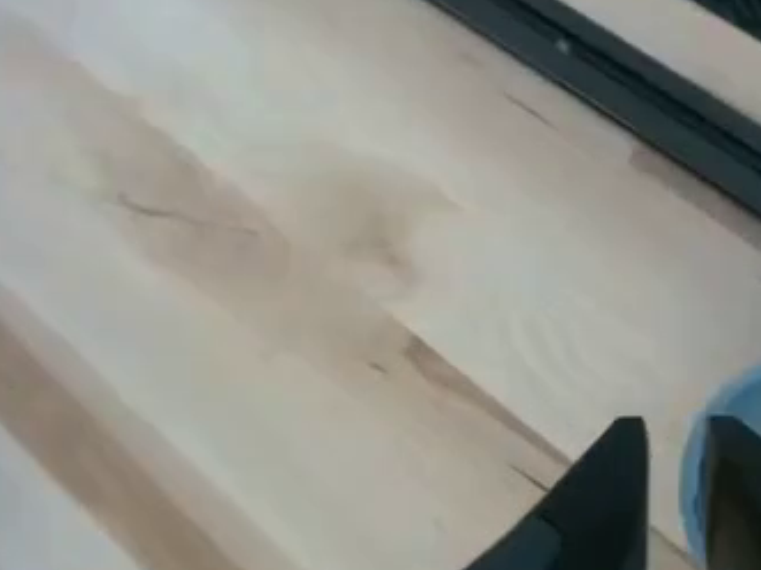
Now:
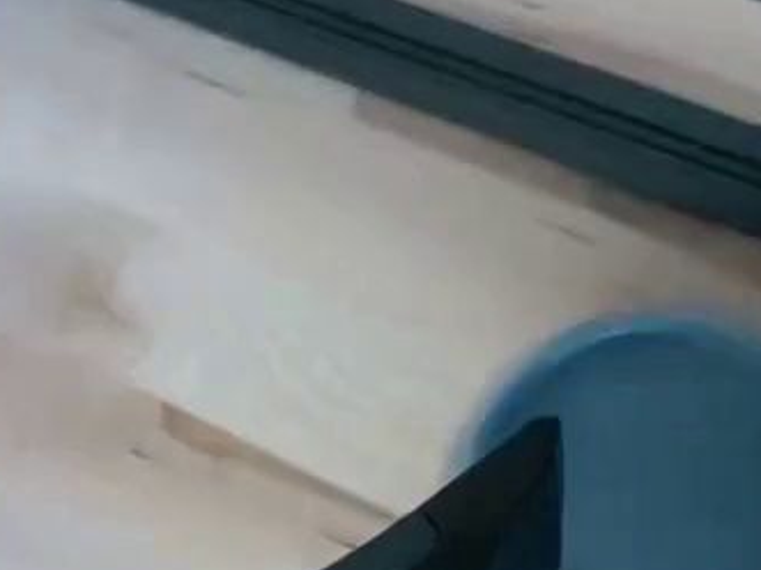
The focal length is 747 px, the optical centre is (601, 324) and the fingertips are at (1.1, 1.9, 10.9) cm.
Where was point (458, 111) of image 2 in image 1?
[717, 177]
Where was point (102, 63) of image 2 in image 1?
[449, 75]
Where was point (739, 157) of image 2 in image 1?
out of view
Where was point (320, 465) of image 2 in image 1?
[526, 413]
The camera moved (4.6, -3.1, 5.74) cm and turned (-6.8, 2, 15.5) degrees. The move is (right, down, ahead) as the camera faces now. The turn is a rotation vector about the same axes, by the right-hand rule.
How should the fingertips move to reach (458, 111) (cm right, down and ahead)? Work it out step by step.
In image 1: (717, 177)
Lens distortion: small
With the camera's turn undone = (717, 177) rotated by (6.8, -2, -15.5) degrees = (637, 61)
Parallax in x = 637 - 458 = 179 px
Pixels from centre = 637 - 601 = 36 px
Depth = (focal length · move right - pixels from centre · move ahead) / parallax = (747 · 4.6 - 36 · 5.74) / 179 = (3436.2 - 206.64) / 179 = 3229.56 / 179 = 18.0 cm
Right of the camera = (x - centre x) · depth / focal length = (458 - 601) · 18.0 / 747 = -3.4 cm
Down from the camera = (y - centre y) · depth / focal length = (111 - 324) · 18.0 / 747 = -5.1 cm
Offset = (right, down, depth) - fingertips = (-3.4, -5.1, 18.0) - (1.1, 1.9, 10.9) = (-4.5, -7.0, 7.1) cm
Between the fingers? no
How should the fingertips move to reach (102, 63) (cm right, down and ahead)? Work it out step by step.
In image 1: (449, 75)
Lens distortion: small
With the camera's turn undone = (449, 75) rotated by (6.8, -2, -15.5) degrees = (337, 27)
Parallax in x = 337 - 102 = 235 px
Pixels from centre = 337 - 601 = -264 px
Depth = (focal length · move right - pixels from centre · move ahead) / parallax = (747 · 4.6 - (-264) · 5.74) / 235 = (3436.2 - (-1515.36)) / 235 = 4951.56 / 235 = 21.1 cm
Right of the camera ≈ -14.3 cm
Down from the camera ≈ -7.5 cm
Offset = (right, down, depth) - fingertips = (-14.3, -7.5, 21.1) - (1.1, 1.9, 10.9) = (-15.4, -9.4, 10.2) cm
Between the fingers? no
